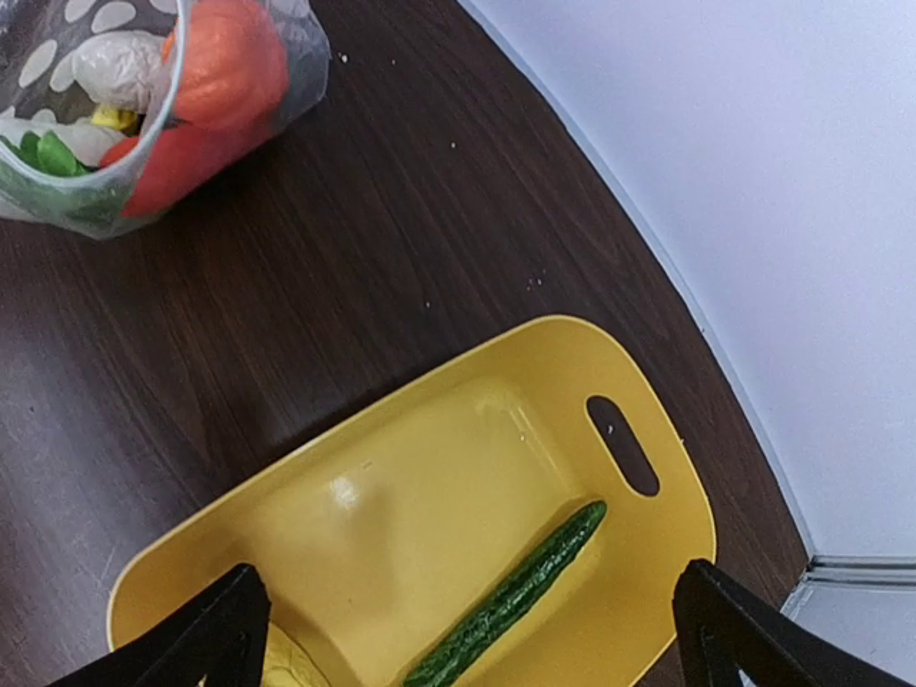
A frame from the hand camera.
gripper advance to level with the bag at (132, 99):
19 cm.
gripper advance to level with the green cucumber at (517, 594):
14 cm.
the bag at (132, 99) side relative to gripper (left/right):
Left.
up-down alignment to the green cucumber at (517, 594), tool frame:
19 cm down.
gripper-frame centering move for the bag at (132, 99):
20 cm to the left; 13 cm up.
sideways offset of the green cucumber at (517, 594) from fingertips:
3 cm to the right.
